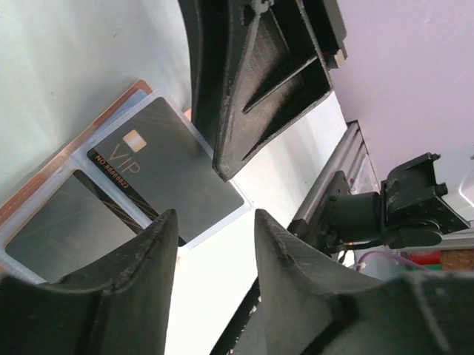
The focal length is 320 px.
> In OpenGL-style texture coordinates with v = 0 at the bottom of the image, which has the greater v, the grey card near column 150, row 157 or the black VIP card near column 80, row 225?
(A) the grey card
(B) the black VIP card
(A) the grey card
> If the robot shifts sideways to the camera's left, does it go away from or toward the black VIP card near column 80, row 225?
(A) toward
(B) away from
(A) toward
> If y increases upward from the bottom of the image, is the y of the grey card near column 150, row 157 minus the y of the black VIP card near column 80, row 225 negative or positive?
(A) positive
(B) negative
(A) positive
